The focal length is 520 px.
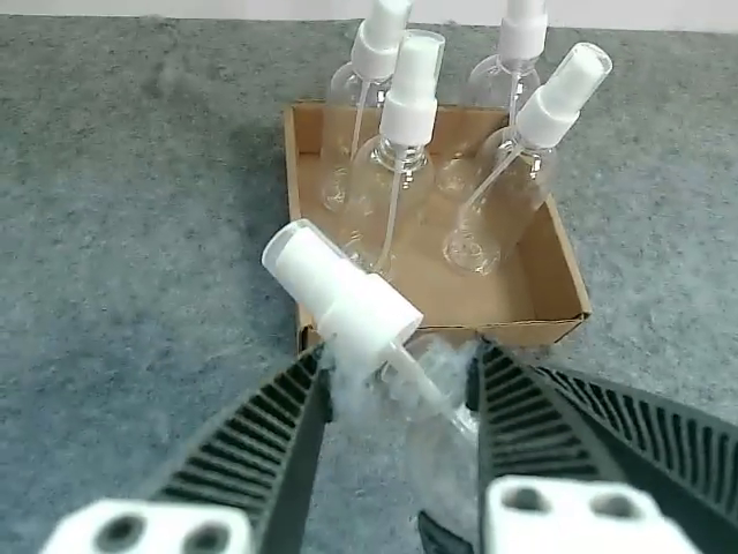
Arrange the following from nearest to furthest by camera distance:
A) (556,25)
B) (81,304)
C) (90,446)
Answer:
(90,446) → (81,304) → (556,25)

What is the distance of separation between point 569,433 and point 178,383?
0.291 meters

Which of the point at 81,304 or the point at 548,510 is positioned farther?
the point at 81,304

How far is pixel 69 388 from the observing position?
0.324 metres

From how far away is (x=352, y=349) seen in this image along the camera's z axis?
0.133m

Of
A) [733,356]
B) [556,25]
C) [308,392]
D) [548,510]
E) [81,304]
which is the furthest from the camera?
[556,25]

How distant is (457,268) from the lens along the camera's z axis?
1.365ft

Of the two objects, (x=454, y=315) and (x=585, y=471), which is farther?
(x=454, y=315)

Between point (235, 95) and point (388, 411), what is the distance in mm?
430

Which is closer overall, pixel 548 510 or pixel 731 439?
pixel 548 510

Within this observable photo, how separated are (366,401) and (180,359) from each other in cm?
24.4

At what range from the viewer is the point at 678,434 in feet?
0.436

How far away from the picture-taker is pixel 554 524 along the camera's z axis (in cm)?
7.0

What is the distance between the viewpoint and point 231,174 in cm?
43.6

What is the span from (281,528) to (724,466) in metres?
0.106

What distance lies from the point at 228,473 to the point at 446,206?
384 mm

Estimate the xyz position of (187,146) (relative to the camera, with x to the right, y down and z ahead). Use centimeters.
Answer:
(-15.4, -11.1, 44.7)

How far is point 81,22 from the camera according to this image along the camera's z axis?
1.687 ft

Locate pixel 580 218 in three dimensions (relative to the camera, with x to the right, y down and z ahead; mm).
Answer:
(186, -50, 457)

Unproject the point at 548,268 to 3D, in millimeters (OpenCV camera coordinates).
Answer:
(137, -5, 395)

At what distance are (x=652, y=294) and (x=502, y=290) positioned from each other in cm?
12.4

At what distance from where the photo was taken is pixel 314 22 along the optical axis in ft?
1.824

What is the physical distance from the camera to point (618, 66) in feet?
1.916
